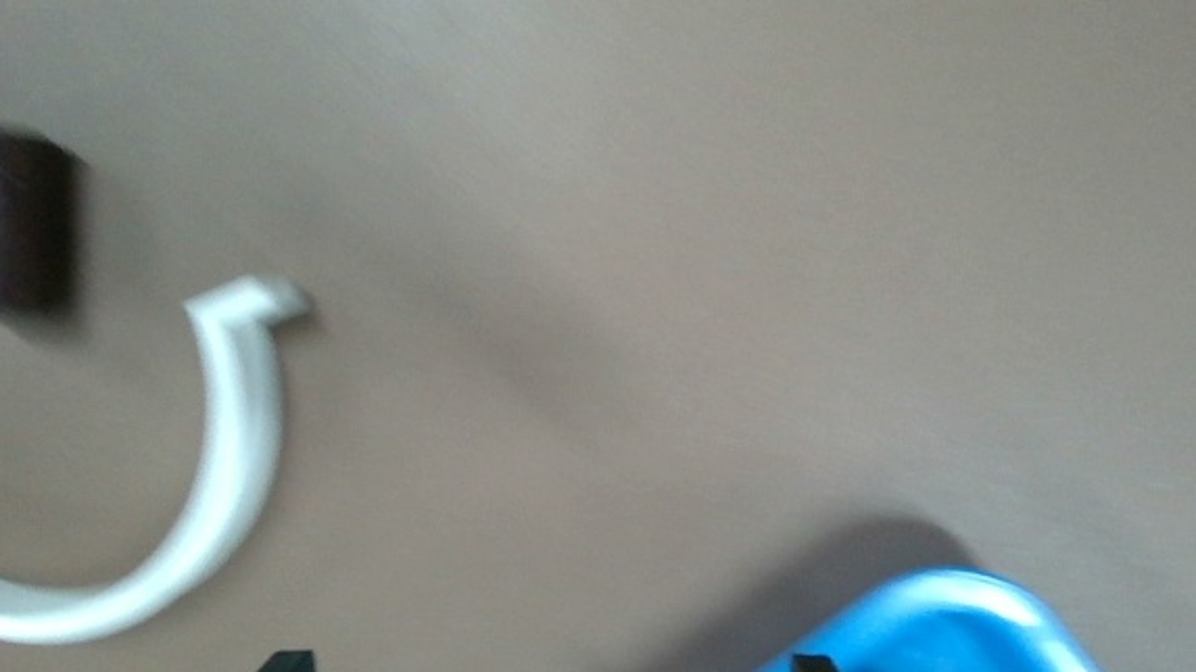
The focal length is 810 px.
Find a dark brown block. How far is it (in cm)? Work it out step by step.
Location: (13, 218)
Opposite edges: (10, 128), (10, 316)
Size in pixels = 316 − 128 = 188 px
Actual size ≈ 6.1 cm
Distance = focal length × actual size ÷ size in pixels = 810 × 6.1 ÷ 188 = 26.3 cm
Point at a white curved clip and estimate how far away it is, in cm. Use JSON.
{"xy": [234, 476], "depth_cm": 26.6}
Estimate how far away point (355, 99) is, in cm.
26.9
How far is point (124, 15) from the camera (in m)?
0.27
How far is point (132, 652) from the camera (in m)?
0.30
